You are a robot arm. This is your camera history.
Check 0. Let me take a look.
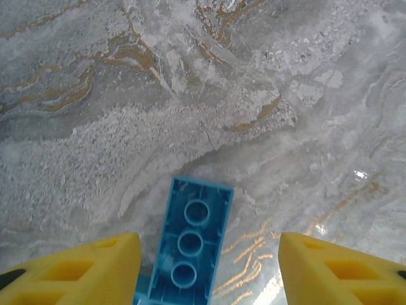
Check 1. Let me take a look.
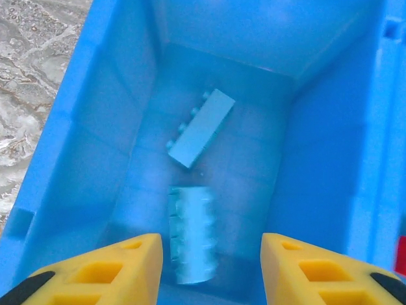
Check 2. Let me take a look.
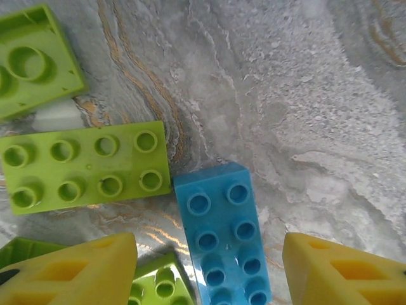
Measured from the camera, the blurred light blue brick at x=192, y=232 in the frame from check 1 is 17.6 cm away.
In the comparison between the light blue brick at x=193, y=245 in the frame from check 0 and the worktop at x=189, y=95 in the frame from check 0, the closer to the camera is the light blue brick.
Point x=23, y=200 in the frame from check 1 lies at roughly 10.5 cm from the camera.
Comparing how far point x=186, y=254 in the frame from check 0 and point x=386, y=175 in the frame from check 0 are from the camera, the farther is point x=386, y=175 in the frame from check 0.
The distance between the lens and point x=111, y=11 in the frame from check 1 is 12.1 cm.
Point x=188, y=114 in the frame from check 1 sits 22.7 cm from the camera.
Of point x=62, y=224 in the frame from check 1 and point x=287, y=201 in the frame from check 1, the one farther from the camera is point x=287, y=201 in the frame from check 1.
